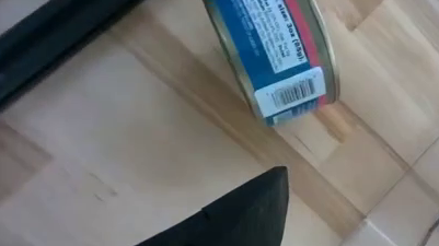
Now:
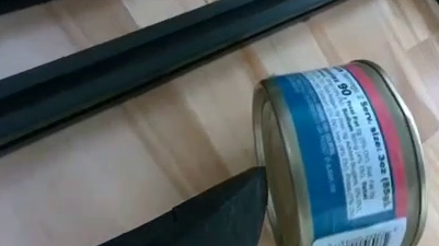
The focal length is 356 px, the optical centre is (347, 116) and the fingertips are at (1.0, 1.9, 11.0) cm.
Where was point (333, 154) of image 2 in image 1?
[252, 29]
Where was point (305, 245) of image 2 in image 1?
[251, 96]
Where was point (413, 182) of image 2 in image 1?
[319, 39]
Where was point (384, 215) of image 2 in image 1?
[302, 67]
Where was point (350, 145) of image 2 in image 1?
[264, 20]
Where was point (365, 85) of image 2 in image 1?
out of view
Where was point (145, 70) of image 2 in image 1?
out of view
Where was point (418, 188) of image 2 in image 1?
[324, 43]
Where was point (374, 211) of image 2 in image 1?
[294, 65]
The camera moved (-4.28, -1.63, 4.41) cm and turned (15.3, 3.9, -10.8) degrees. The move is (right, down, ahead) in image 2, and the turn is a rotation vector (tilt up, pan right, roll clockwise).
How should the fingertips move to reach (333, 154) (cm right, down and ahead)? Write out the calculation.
Same point in image 1: (252, 29)
Lens distortion: small
Without the rotation = (252, 29) rotated by (-15.3, -3.9, 10.8) degrees = (238, 106)
Parallax in x = 238 - 333 = -95 px
Pixels from centre = 238 - 347 = -109 px
Depth = (focal length * move right - pixels from centre * move ahead) / parallax = (356 * (-4.28) - (-109) * 4.41) / (-95) = (-1523.68 - (-480.69)) / (-95) = -1042.99 / (-95) = 11.0 cm
Right of the camera = (x - centre x) * depth / focal length = (333 - 347) * 11.0 / 356 = -0.4 cm
Down from the camera = (y - centre y) * depth / focal length = (154 - 116) * 11.0 / 356 = 1.2 cm
From the fingertips = (right, down, depth) - fingertips = (-0.4, 1.2, 11.0) - (1.0, 1.9, 11.0) = (-1.4, -0.7, 0.0) cm
Would closing now pinch that exact spot? yes
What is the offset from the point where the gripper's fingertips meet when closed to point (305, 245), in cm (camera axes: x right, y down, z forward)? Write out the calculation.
Same point in image 1: (251, 96)
Lens distortion: small
Without the rotation = (251, 96) rotated by (-15.3, -3.9, 10.8) degrees = (219, 171)
Parallax in x = 219 - 305 = -86 px
Pixels from centre = 219 - 347 = -128 px
Depth = (focal length * move right - pixels from centre * move ahead) / parallax = (356 * (-4.28) - (-128) * 4.41) / (-86) = (-1523.68 - (-564.48)) / (-86) = -959.2 / (-86) = 11.2 cm
Right of the camera = (x - centre x) * depth / focal length = (305 - 347) * 11.2 / 356 = -1.3 cm
Down from the camera = (y - centre y) * depth / focal length = (245 - 116) * 11.2 / 356 = 4.1 cm
From the fingertips = (right, down, depth) - fingertips = (-1.3, 4.1, 11.2) - (1.0, 1.9, 11.0) = (-2.3, 2.2, 0.2) cm
Would closing now pinch that exact spot? no
